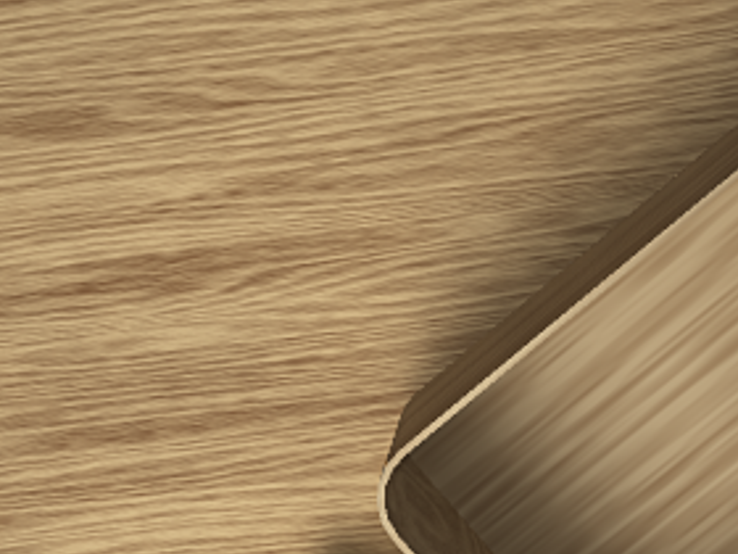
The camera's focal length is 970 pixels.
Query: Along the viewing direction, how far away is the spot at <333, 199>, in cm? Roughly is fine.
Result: Depth: 38 centimetres.
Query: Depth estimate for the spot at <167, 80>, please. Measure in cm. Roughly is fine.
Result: It's 38 centimetres away.
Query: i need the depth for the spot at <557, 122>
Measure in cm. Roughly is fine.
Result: Estimated at 37 centimetres.
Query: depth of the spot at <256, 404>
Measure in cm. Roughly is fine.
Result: The depth is 39 centimetres.
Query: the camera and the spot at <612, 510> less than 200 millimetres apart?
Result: no
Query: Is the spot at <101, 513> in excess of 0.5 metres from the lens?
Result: no
